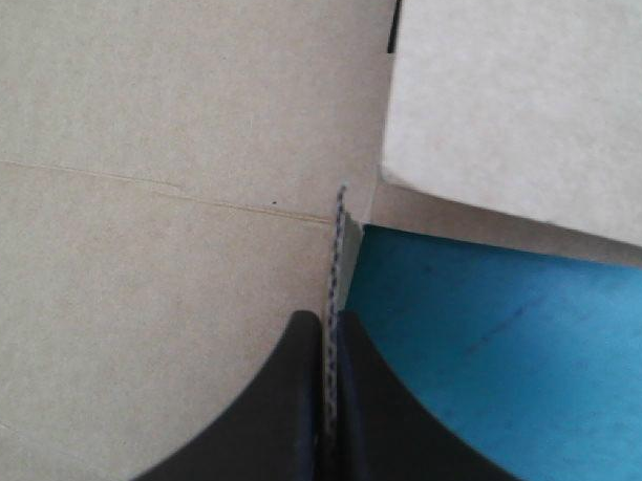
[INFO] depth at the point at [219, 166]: 8.4 inches.
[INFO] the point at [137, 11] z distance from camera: 9.0 inches.
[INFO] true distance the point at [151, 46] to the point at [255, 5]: 2.0 inches.
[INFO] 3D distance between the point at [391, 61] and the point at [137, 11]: 4.7 inches.
